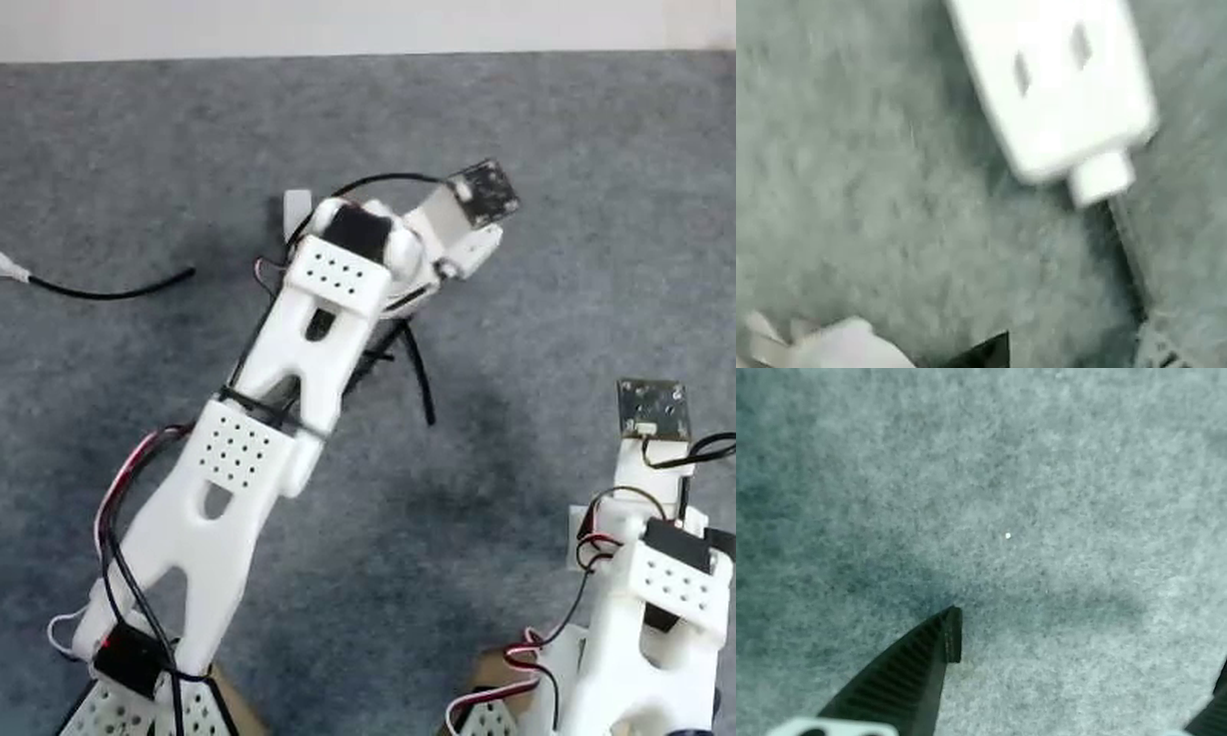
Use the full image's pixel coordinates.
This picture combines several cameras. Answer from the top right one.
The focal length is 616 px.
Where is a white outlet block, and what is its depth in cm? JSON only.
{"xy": [1043, 52], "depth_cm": 11.5}
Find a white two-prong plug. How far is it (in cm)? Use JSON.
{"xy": [828, 361], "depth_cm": 12.9}
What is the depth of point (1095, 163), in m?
0.12
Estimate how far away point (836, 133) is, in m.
0.14
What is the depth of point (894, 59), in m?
0.14
